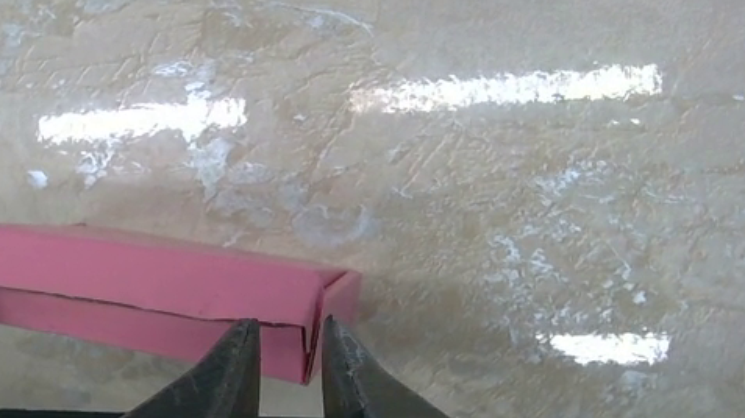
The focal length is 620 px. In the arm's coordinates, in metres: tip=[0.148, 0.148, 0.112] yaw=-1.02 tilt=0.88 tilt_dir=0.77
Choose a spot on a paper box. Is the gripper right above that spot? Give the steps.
Paper box: pixel (141, 292)
Where the gripper would land: (304, 324)
Gap right in the picture ≈ -0.046 m
Gap up in the picture ≈ 0.008 m
Picture right, in the arm's axes = (cos(yaw), sin(yaw)) = (cos(-1.02), sin(-1.02)) = (0.523, -0.852)
Picture up, in the arm's axes = (-sin(yaw), cos(yaw)) = (0.852, 0.523)
Move = gap right · picture right + gap up · picture up = -0.046 · (0.523, -0.852) + 0.008 · (0.852, 0.523) = (-0.017, 0.043) m
Target = tip + move = (0.148, 0.148) + (-0.017, 0.043) = (0.131, 0.191) m
Distance to move = √((-0.017)² + 0.043²) = 0.046 m
Lined up (within 0.02 m)? 0.046 ≥ 0.02, so no
